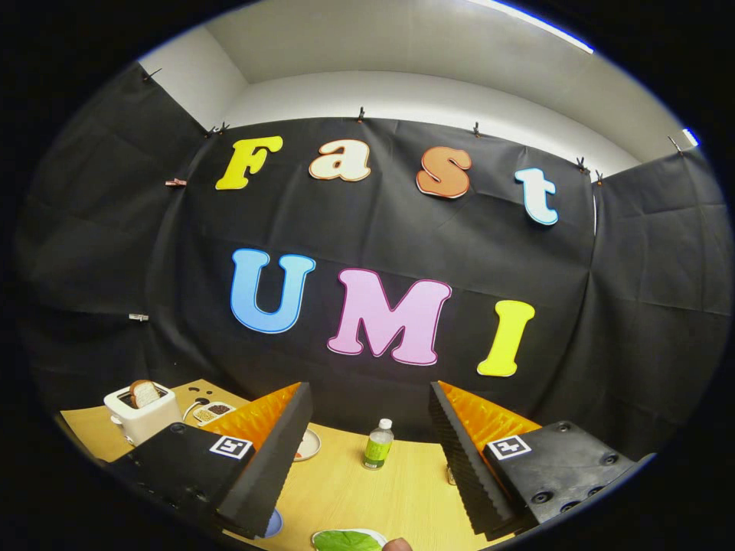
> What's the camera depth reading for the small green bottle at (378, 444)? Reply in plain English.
From the viewpoint of this photo, the small green bottle at (378, 444) is 47.9 centimetres away.
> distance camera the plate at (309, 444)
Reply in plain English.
The range from the camera to the plate at (309, 444) is 57.7 centimetres.
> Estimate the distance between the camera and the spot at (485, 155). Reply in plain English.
Looking through the camera, the spot at (485, 155) is about 81.1 centimetres away.
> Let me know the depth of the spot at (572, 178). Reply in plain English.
From where the picture was taken, the spot at (572, 178) is about 74.4 centimetres away.
